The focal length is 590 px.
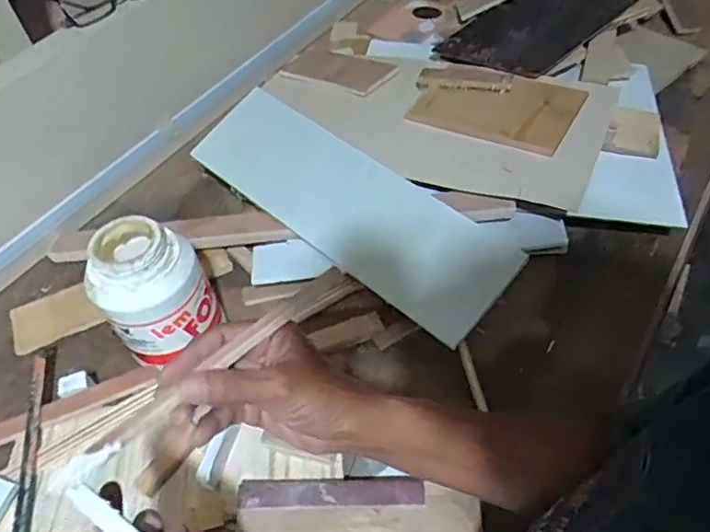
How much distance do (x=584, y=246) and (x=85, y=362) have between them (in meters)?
0.597

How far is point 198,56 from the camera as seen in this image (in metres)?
1.477

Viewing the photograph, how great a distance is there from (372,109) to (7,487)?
573mm

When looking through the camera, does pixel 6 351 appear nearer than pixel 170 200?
Yes

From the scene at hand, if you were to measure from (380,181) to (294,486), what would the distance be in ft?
1.053

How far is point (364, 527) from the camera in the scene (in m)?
0.484

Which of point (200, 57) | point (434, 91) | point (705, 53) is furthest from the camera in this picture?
point (200, 57)

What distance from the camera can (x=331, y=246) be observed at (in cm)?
63.2

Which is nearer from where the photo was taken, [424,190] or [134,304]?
[134,304]

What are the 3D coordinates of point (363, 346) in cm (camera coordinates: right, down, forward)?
(0.9, 8.3, 61.6)

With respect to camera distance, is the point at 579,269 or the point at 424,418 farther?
the point at 579,269

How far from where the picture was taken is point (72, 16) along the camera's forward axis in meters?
0.699

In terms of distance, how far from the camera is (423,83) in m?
0.741

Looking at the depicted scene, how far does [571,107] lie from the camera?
670 millimetres

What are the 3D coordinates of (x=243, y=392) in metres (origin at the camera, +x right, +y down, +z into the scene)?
(-0.060, 0.069, 0.329)

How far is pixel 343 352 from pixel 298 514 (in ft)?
0.552

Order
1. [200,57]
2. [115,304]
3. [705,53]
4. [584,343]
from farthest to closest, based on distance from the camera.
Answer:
[200,57], [705,53], [584,343], [115,304]

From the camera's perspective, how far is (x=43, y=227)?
29.94 inches

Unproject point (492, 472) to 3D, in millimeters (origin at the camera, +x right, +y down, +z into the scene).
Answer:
(90, 135, 384)

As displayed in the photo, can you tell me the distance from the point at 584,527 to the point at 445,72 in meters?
0.579

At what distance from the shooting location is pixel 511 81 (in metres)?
0.712

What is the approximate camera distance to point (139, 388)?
1.919 feet

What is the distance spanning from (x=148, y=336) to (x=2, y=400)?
7.83 inches
